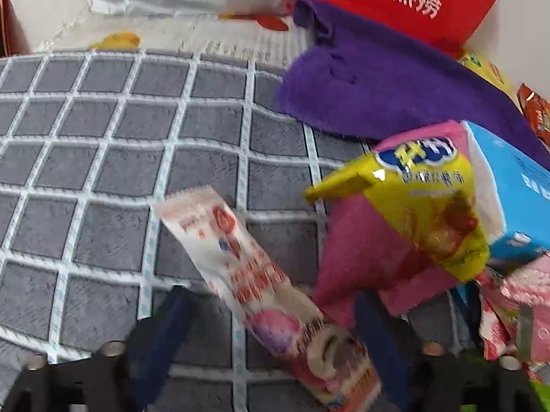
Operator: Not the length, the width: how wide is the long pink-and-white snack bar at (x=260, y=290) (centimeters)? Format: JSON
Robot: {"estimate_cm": 2.5}
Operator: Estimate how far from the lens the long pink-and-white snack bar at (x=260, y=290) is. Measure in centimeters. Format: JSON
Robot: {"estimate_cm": 10.7}
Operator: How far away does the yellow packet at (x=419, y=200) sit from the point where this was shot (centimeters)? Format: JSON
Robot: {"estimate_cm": 10.3}
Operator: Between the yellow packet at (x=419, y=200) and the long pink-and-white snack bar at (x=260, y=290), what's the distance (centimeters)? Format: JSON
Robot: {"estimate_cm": 7.1}
